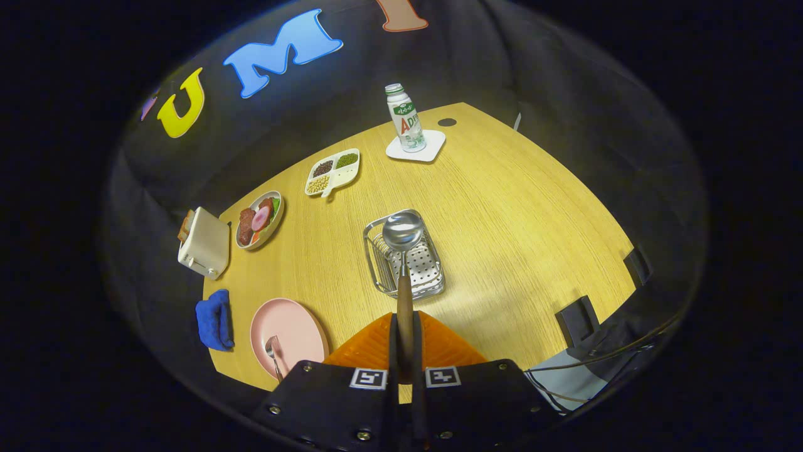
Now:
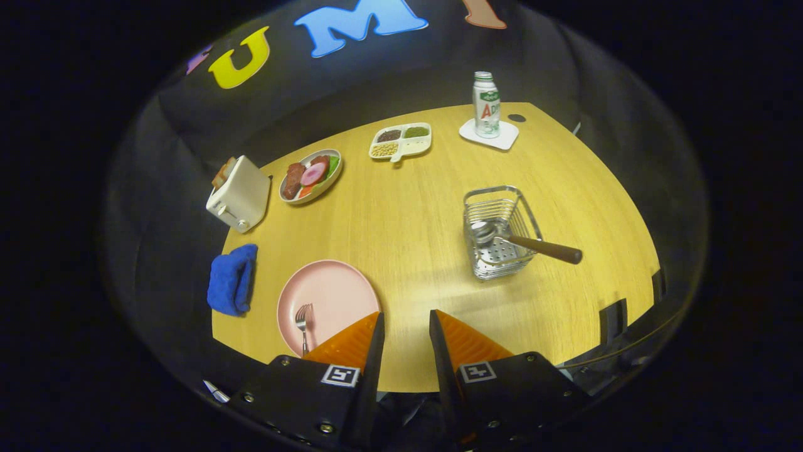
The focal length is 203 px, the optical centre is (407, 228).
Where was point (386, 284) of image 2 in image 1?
[328, 313]
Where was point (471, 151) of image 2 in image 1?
[397, 170]
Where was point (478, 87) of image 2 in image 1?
[391, 102]
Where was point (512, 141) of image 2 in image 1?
[438, 150]
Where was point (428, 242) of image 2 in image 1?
[357, 270]
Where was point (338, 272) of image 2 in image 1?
[287, 307]
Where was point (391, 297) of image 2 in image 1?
[334, 324]
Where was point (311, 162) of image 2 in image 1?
[259, 206]
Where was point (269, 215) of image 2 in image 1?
[232, 261]
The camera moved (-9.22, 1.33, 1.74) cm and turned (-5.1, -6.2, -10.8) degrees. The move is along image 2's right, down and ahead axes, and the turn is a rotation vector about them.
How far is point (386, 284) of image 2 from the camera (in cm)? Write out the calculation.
Same point in image 1: (328, 313)
Lens distortion: too large to triangulate
Depth ≈ 30.0 cm
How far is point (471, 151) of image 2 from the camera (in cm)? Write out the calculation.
Same point in image 1: (397, 170)
Lens distortion: too large to triangulate
Depth ≈ 41.3 cm
